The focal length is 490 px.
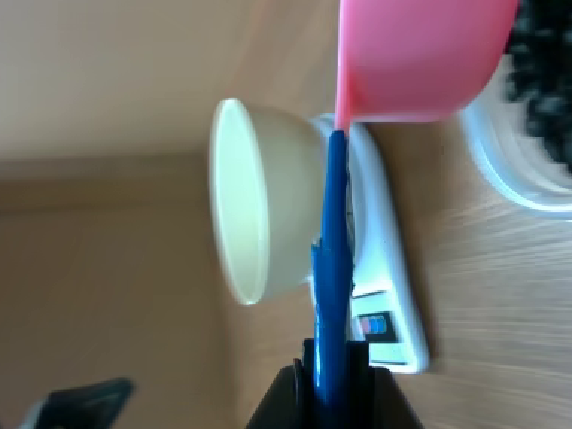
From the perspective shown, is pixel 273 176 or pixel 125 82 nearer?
pixel 273 176

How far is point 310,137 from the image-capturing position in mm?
360

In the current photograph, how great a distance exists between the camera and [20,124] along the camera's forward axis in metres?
0.92

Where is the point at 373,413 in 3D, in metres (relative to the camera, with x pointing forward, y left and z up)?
(0.074, -0.014, -0.031)

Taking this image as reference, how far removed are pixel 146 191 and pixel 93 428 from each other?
752 mm

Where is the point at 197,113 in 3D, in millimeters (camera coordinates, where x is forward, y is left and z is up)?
(986, 173, 200)

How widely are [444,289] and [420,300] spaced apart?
0.03 metres

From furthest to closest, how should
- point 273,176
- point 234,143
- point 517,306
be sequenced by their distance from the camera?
point 234,143 > point 273,176 > point 517,306

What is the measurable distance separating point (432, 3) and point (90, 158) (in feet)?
3.67

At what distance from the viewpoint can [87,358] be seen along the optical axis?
1.07m

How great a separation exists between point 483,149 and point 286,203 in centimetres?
18.3

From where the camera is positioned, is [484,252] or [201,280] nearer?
[484,252]

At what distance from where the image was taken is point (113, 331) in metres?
1.09

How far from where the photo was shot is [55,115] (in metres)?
0.91

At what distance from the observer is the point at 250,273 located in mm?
445

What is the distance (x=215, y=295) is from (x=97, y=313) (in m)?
0.25

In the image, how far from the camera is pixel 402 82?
11.4 centimetres

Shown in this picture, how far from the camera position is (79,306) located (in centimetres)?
108.5

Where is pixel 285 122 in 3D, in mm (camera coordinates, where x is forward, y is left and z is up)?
(356, -1, 67)

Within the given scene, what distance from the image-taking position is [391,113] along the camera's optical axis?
0.12 meters

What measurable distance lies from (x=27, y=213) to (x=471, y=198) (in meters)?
1.05

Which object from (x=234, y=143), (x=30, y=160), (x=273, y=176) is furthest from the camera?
(x=30, y=160)
